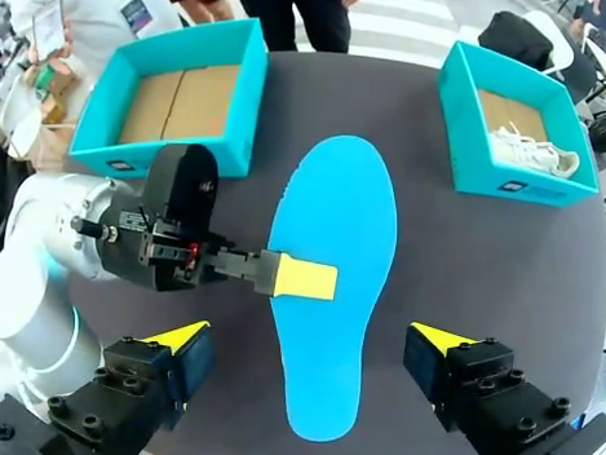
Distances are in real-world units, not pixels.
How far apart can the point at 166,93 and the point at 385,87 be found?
1.704 ft

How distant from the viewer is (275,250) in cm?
18.6

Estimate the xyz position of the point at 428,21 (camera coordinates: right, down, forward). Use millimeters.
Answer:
(1002, -1679, 1560)

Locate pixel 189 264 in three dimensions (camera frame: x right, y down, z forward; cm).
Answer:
(-7.4, 2.4, 16.5)

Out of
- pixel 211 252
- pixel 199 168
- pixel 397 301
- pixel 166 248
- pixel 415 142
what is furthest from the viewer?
pixel 415 142

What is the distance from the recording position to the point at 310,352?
0.181 meters

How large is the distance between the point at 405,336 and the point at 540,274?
0.372m

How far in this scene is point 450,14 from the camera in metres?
1.588

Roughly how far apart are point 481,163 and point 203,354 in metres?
0.471

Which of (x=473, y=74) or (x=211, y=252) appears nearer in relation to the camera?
(x=211, y=252)

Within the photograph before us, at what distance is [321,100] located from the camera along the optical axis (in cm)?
52.8

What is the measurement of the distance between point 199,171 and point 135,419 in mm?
181

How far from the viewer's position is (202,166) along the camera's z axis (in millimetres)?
197

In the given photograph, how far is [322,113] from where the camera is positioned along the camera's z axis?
0.522m

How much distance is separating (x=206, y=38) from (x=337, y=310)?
58.8 centimetres

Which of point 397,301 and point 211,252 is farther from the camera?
point 397,301

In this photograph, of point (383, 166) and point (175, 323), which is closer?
point (383, 166)

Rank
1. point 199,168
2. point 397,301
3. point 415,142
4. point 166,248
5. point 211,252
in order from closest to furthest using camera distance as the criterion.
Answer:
point 166,248 < point 211,252 < point 199,168 < point 397,301 < point 415,142

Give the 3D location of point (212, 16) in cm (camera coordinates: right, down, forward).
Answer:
(-50.6, -115.9, 110.0)

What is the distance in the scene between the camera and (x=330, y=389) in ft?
0.606

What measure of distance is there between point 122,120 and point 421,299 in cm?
78.0

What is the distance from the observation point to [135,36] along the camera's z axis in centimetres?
50.1

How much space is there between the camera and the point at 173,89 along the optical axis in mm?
547
